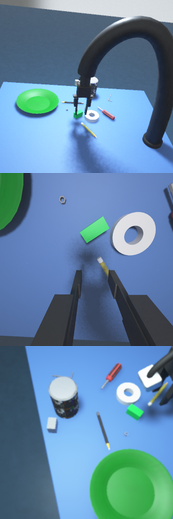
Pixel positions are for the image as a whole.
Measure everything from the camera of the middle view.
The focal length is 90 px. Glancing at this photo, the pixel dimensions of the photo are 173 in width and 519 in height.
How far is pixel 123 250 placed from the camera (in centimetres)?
16.2

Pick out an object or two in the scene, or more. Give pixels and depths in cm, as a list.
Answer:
- nut [60, 198]: 14.7 cm
- pencil [103, 265]: 18.5 cm
- block [94, 229]: 14.1 cm

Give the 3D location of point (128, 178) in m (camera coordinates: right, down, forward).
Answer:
(0.066, -0.126, 0.138)

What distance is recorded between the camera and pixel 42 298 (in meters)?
0.235

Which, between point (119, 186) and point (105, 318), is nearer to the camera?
point (119, 186)

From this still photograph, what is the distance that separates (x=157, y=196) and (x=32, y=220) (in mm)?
221

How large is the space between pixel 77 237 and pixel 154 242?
15.3 cm

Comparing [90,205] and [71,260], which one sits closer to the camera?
[90,205]

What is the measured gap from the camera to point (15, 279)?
21.5 cm

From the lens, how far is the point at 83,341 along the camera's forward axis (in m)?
1.426

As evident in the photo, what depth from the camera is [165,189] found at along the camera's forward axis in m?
0.143

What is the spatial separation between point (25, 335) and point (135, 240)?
435mm

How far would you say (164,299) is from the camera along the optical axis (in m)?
0.229

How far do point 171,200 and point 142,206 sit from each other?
0.150 ft

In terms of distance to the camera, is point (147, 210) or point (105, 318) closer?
point (147, 210)

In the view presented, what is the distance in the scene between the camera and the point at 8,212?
142 millimetres

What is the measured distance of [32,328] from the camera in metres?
0.285

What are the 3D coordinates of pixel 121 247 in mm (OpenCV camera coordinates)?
(63, -21, 161)
